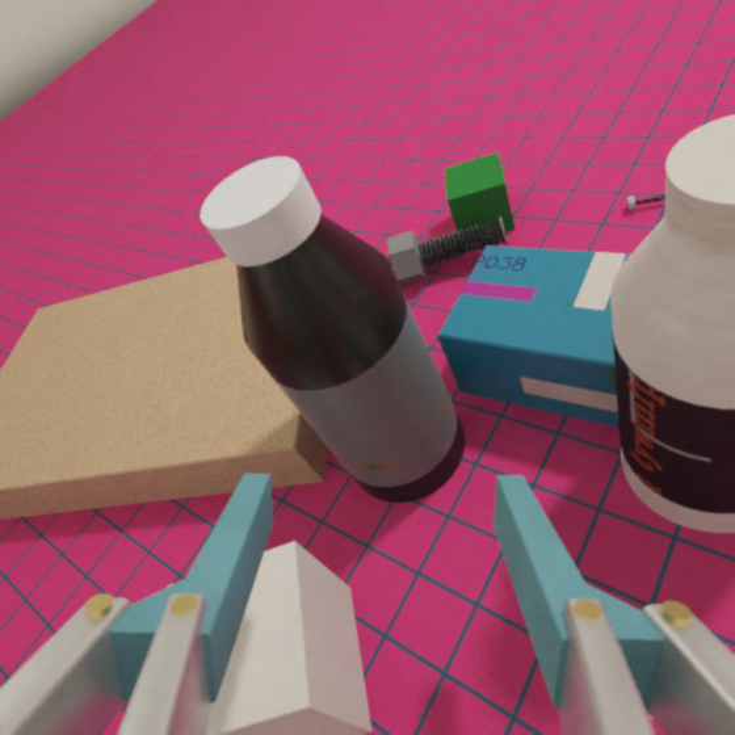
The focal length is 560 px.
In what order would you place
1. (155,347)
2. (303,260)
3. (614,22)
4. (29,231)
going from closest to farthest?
(303,260), (155,347), (614,22), (29,231)

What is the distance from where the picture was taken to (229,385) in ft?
0.88

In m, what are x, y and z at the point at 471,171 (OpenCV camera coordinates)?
(0.057, -0.107, 0.304)

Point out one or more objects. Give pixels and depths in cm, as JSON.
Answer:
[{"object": "bottle", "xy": [335, 332], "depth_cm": 15.9}, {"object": "block", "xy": [294, 655], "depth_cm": 15.9}, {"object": "bolt", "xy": [437, 251], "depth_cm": 29.7}, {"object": "box", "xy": [537, 331], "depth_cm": 20.8}]

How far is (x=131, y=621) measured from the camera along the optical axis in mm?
98

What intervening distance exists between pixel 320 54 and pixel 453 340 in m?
0.49

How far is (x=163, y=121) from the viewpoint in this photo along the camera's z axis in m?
0.64

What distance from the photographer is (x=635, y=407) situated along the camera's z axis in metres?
0.16

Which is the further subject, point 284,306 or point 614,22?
point 614,22

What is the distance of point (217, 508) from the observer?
0.26 m

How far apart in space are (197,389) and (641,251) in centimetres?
20.8

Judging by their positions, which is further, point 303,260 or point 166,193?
point 166,193

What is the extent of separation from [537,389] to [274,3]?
78.3 cm

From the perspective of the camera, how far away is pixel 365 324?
162mm

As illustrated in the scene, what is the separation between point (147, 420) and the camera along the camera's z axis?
274mm

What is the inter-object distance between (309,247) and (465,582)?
132mm

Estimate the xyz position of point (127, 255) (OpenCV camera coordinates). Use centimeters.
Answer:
(-19.8, -9.3, 46.3)

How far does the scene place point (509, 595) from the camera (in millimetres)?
194
